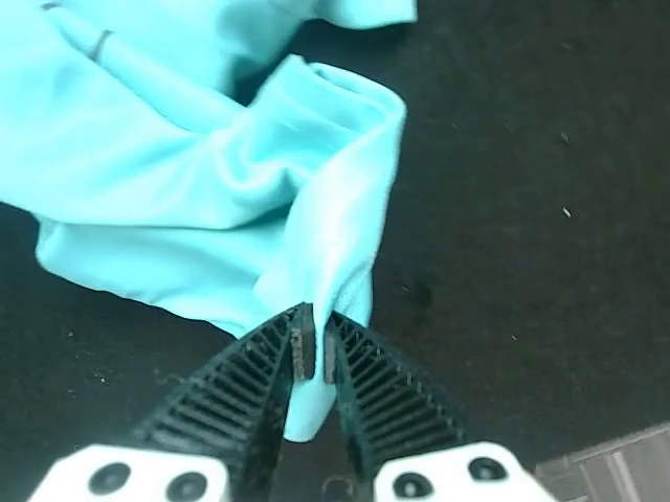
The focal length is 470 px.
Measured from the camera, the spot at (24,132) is 17.3 centimetres away.
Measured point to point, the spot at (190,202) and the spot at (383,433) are 12.0 centimetres apart.
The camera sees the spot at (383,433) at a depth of 8.8 centimetres.
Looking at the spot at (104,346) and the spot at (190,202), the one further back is the spot at (104,346).
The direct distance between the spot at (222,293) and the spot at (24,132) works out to 9.3 centimetres.
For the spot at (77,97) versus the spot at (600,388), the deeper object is the spot at (600,388).
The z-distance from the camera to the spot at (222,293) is 19.1 centimetres.
